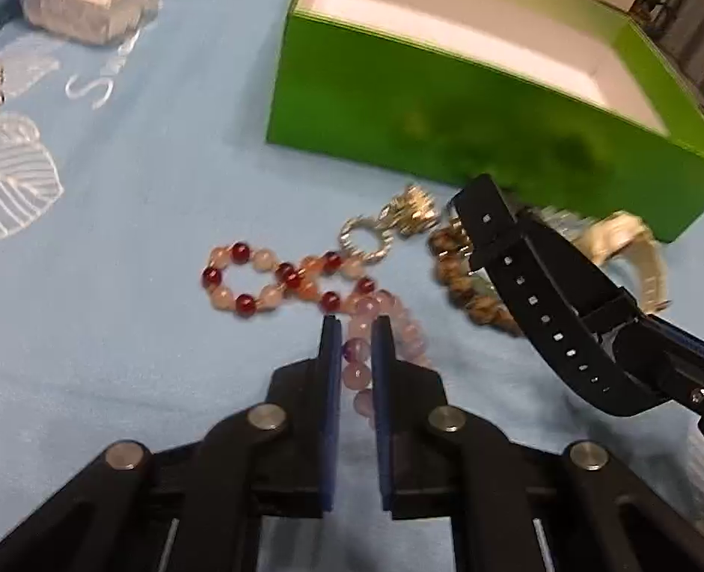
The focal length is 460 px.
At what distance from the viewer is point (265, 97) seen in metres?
0.23

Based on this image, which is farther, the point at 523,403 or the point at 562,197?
the point at 562,197

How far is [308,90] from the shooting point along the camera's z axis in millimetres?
185

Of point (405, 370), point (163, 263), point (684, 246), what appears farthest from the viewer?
point (684, 246)

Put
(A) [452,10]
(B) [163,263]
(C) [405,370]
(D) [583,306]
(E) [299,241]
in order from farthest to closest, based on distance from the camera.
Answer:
1. (A) [452,10]
2. (E) [299,241]
3. (B) [163,263]
4. (D) [583,306]
5. (C) [405,370]

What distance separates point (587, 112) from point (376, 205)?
4.34 inches

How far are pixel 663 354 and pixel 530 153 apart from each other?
122 mm

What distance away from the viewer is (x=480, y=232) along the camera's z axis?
5.37 inches

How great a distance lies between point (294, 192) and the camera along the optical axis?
8.00 inches

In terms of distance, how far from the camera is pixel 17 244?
152mm

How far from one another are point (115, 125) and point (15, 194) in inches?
2.44

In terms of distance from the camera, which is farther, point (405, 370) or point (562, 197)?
point (562, 197)

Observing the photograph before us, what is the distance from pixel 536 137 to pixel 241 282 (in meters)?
0.15

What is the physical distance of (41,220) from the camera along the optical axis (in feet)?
0.53

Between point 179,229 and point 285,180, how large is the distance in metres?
0.06

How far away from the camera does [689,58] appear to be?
189.1 centimetres

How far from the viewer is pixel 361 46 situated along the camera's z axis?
0.540 ft

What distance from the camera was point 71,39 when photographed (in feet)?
0.71

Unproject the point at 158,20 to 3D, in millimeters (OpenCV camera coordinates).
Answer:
(-130, -170, 246)

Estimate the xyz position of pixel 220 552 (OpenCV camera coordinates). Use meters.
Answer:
(-0.017, 0.037, 0.053)

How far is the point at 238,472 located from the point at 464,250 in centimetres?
15.7

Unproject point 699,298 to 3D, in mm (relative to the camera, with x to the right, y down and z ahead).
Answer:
(233, 19, 246)

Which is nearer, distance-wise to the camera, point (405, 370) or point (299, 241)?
point (405, 370)
